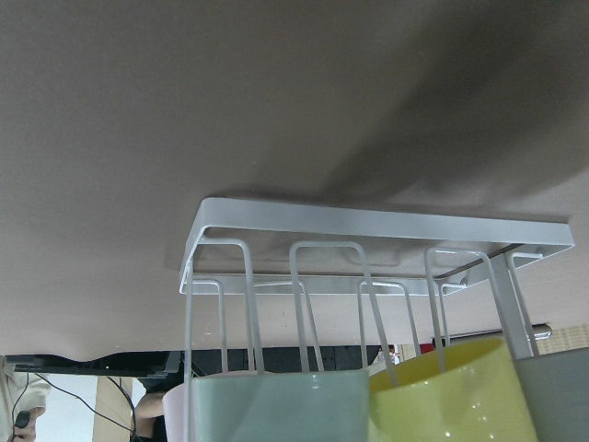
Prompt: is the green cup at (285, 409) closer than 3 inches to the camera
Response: no

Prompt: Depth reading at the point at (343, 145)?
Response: 6.5 inches

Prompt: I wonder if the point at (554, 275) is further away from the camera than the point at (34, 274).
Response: yes

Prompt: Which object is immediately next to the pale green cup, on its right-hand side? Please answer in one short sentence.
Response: The yellow cup is immediately to the right of the pale green cup.

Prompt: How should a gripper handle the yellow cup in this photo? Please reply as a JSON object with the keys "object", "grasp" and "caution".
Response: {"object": "yellow cup", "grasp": "hold the cup gently by its sides", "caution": "move it clear of the white wires before shifting it sideways"}

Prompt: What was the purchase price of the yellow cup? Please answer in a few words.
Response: The photo cannot show that.

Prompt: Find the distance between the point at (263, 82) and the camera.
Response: 5.1 inches

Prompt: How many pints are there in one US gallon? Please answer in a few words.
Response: Eight pints.

